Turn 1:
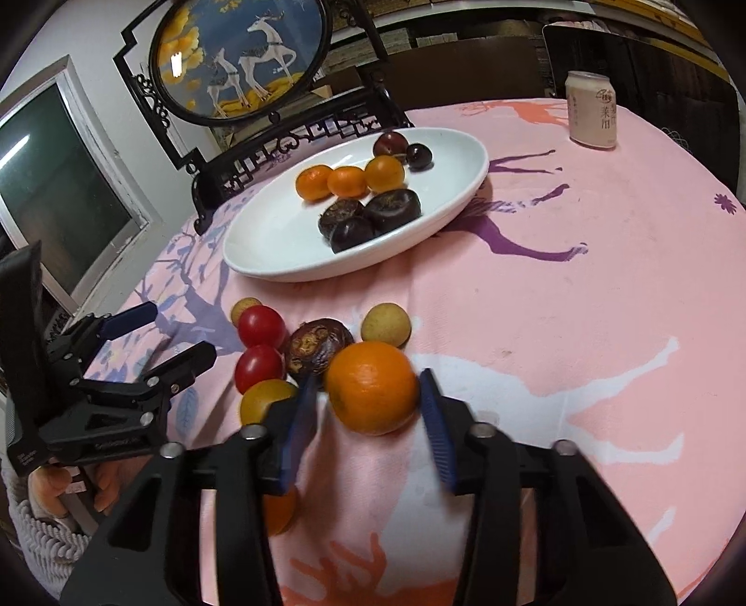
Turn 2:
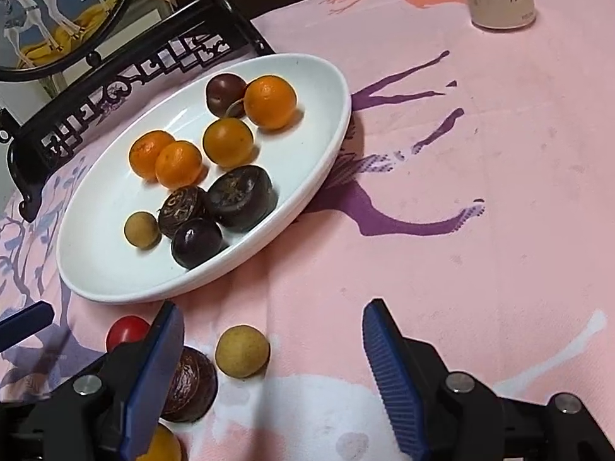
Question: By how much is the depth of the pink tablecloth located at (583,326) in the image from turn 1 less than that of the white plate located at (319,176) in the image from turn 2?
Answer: 3.2 inches.

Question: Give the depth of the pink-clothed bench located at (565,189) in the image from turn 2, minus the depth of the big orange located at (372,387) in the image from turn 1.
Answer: 2.1 inches.

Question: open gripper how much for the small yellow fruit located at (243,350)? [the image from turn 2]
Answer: Around 1.0 inches.

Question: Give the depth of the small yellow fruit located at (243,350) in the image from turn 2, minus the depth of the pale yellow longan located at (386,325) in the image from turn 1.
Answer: 1.1 inches.

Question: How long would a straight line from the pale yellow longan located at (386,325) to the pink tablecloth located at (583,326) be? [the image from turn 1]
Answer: Around 4.1 inches.

